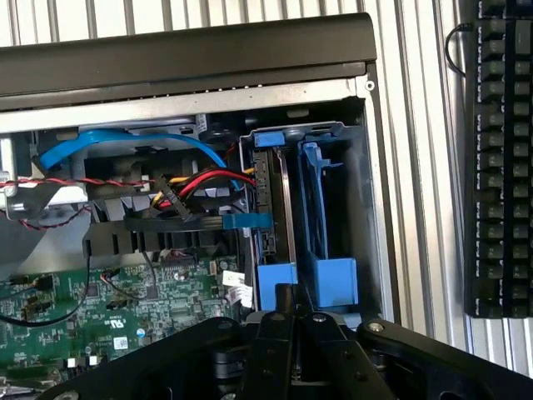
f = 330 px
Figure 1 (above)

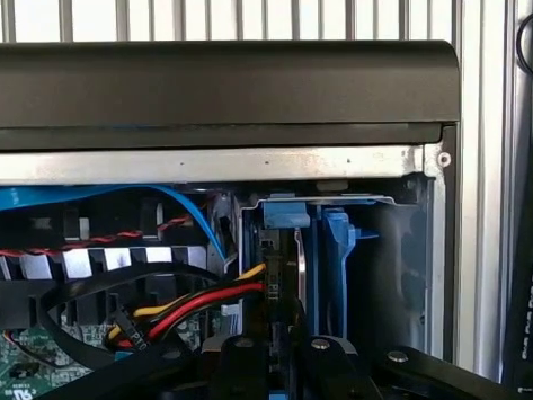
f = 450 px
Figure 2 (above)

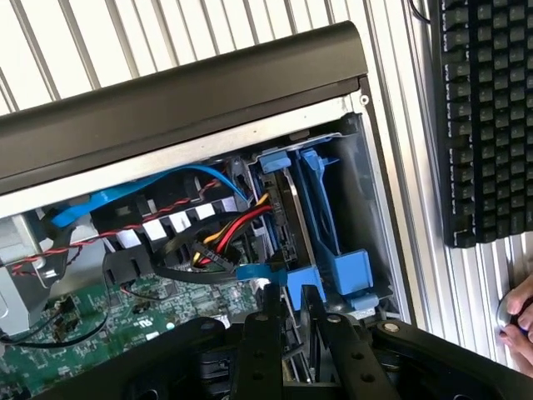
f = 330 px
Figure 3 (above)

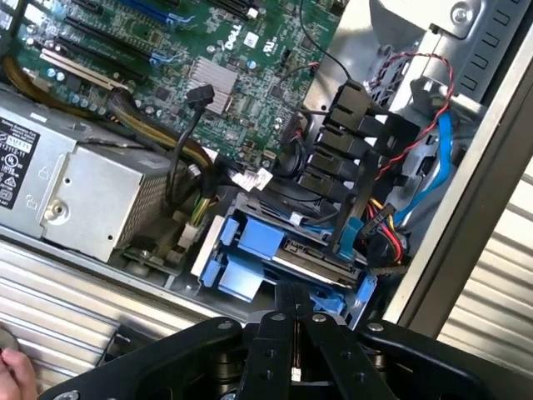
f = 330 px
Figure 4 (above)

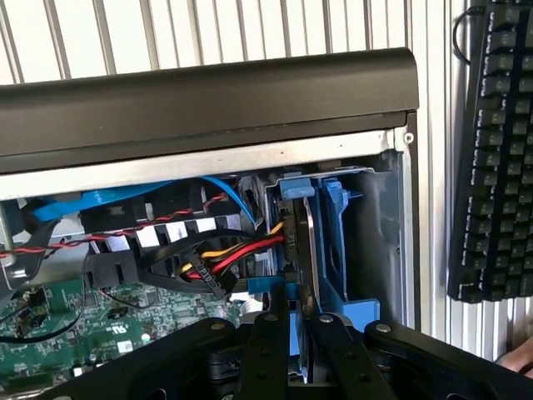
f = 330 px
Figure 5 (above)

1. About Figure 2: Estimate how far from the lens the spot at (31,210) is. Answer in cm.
21 centimetres
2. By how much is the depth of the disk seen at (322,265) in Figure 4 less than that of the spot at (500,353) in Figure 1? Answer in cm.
11 centimetres
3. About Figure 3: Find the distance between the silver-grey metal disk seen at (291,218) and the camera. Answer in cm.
20 centimetres
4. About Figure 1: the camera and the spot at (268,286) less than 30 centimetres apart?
yes
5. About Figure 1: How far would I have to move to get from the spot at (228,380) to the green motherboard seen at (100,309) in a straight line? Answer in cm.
27 centimetres
